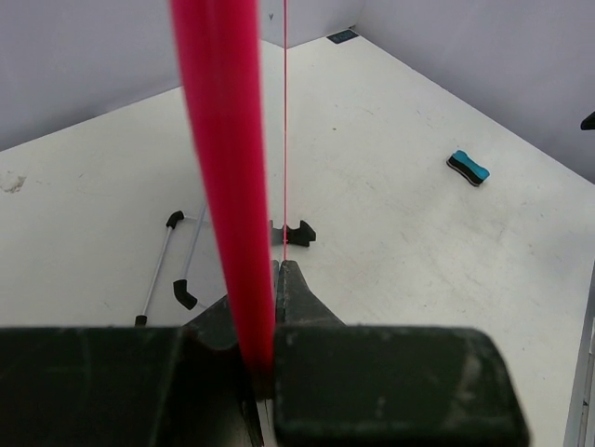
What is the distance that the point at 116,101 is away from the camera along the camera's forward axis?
529mm

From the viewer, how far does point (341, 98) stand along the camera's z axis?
0.713 meters

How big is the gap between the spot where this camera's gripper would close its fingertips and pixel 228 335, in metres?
0.076

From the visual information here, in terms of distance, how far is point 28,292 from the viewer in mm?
348

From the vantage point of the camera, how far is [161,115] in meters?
0.545

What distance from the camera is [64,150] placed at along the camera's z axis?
0.460m

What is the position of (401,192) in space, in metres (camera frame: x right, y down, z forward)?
(0.178, -0.056, 0.588)

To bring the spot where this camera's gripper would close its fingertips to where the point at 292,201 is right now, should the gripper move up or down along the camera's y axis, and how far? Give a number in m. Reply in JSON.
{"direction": "up", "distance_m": 0.052}

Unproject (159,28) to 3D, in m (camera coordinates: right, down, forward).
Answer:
(-0.183, -0.277, 0.505)

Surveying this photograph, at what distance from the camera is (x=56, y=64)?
16.84 inches

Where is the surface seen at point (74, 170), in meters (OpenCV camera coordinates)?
(-0.265, -0.069, 0.445)

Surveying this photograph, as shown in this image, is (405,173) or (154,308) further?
(405,173)

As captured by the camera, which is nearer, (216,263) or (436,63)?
(216,263)

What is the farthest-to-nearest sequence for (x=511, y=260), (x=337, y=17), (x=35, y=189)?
(x=337, y=17) > (x=511, y=260) > (x=35, y=189)

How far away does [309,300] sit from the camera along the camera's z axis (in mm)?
99

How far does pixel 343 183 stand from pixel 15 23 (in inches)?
17.12

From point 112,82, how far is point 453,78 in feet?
2.535

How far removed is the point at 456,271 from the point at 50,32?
0.586 m

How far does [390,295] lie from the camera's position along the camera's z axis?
46.0cm

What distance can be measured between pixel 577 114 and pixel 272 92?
666mm

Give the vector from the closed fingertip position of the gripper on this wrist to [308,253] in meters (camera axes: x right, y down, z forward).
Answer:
(0.028, 0.017, 0.315)

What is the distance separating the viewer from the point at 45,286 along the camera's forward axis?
13.99 inches

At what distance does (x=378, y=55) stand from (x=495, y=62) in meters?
0.262

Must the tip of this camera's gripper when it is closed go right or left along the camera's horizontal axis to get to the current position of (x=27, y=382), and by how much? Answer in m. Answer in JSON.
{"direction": "left", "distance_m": 0.018}

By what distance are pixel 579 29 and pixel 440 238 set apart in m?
0.559

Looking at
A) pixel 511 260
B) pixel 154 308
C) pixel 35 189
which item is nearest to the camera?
pixel 154 308

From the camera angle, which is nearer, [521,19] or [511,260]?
[511,260]
